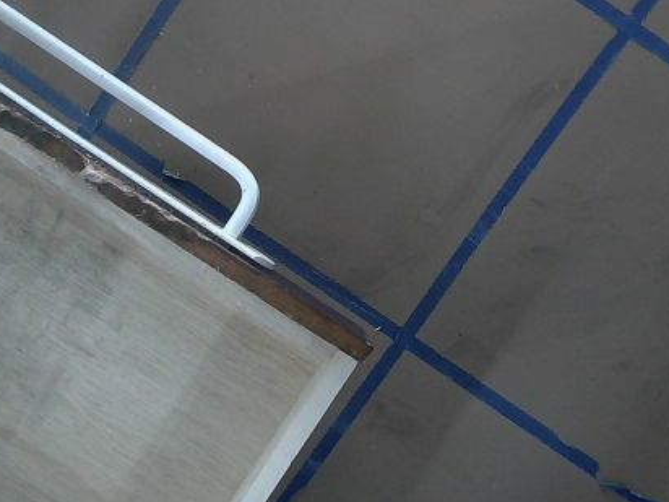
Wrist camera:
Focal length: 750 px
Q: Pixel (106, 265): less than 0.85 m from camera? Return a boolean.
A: True
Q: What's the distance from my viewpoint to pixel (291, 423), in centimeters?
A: 33.1
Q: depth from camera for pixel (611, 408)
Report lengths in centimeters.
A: 47.7
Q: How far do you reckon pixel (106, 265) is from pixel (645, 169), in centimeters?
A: 32.3
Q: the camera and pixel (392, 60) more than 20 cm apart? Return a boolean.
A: True
